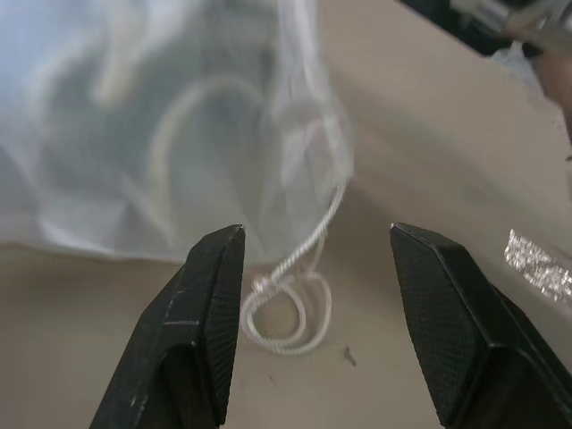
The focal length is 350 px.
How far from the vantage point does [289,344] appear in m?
0.15

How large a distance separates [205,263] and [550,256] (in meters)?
0.30

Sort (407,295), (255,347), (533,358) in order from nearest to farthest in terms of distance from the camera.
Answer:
1. (533,358)
2. (407,295)
3. (255,347)

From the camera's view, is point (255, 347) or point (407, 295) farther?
point (255, 347)

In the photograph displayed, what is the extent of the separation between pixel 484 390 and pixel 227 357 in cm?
4.9

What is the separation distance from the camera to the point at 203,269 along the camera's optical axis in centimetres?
7.2

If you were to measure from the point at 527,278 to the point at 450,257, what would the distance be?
8.65 inches

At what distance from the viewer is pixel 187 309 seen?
6.3cm

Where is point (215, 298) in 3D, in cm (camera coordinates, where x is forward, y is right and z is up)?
(6.7, -1.4, -1.6)

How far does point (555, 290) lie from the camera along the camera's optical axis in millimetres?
248

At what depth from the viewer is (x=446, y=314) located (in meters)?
0.07

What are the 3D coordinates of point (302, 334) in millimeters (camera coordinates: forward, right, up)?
(152, 7, -52)

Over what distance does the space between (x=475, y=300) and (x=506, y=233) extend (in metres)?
0.24

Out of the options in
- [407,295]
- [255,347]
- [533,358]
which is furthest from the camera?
[255,347]

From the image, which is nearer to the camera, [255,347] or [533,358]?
[533,358]

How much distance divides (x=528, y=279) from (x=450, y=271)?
0.731ft

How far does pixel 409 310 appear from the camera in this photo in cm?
8.9

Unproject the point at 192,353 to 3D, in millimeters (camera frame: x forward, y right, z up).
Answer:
(59, -16, -23)

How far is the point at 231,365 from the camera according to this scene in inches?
2.99

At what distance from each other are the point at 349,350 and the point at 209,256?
10.2 cm

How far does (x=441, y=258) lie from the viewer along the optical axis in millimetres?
73

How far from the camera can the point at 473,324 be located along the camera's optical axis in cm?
6.1

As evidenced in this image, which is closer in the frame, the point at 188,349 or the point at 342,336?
the point at 188,349
